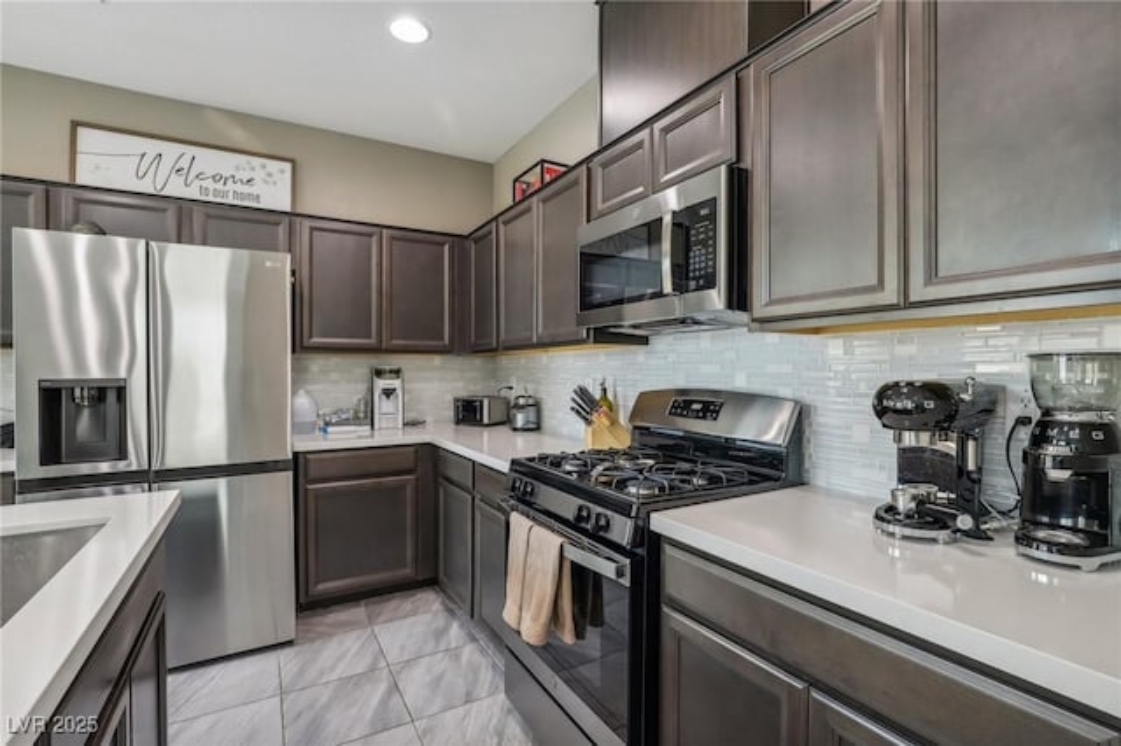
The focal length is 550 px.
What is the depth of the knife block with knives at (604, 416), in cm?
244.5
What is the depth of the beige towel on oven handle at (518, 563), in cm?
178.8
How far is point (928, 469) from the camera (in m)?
1.229
